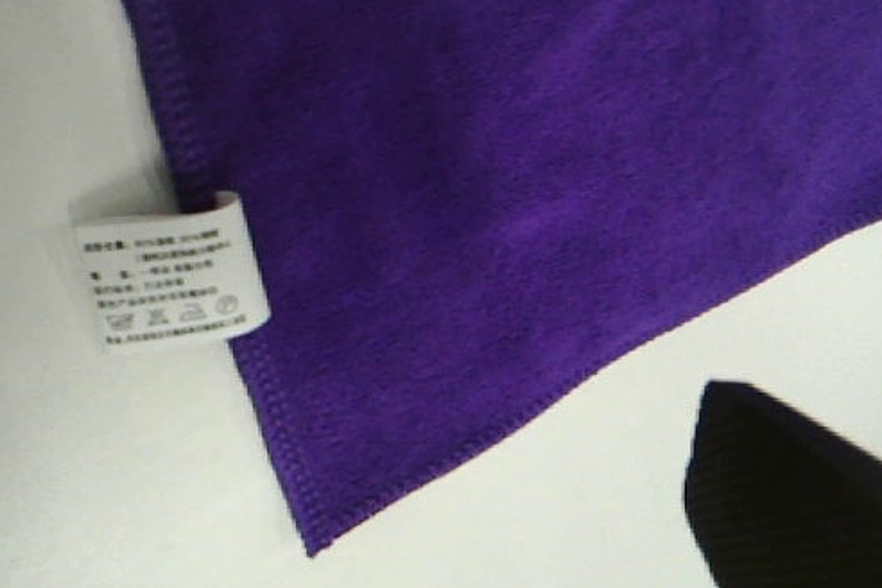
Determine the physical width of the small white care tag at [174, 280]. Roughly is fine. 3 centimeters.
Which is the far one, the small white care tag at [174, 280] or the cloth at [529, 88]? The cloth.
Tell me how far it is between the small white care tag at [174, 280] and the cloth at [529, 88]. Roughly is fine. 8 centimeters.
